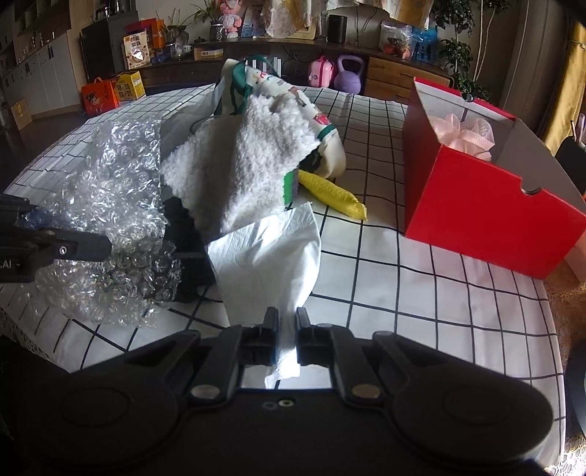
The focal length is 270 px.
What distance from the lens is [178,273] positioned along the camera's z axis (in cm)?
18.6

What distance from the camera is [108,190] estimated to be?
14.0cm

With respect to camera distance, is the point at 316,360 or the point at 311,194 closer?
the point at 316,360

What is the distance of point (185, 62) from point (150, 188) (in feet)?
6.259

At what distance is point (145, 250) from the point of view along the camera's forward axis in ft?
0.538

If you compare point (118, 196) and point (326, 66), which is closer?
point (118, 196)

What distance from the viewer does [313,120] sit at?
0.238 m

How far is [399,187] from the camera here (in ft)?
0.997

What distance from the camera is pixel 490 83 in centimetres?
110.4

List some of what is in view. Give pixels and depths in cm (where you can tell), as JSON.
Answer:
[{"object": "pink mesh pouf", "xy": [466, 137]}, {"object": "white paper napkin", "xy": [270, 256], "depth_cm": 16.6}]

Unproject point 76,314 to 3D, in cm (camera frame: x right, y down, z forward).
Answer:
(-14.7, 4.5, 14.3)

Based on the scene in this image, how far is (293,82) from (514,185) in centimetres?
174.6

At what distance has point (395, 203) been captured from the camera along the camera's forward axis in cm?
28.2

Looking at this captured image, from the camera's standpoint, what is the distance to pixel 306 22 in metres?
1.276

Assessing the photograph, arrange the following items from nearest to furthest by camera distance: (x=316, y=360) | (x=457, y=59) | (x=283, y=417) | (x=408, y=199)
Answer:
(x=283, y=417), (x=316, y=360), (x=408, y=199), (x=457, y=59)

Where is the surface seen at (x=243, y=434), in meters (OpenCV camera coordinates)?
(-0.009, 0.037, 0.044)

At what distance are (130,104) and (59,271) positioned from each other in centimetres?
58.4

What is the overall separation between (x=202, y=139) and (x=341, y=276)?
16.5 centimetres
